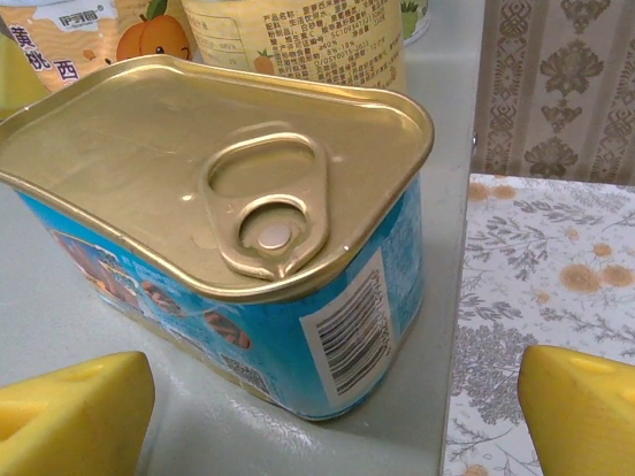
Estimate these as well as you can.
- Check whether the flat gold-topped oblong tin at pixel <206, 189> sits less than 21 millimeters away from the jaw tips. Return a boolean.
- False
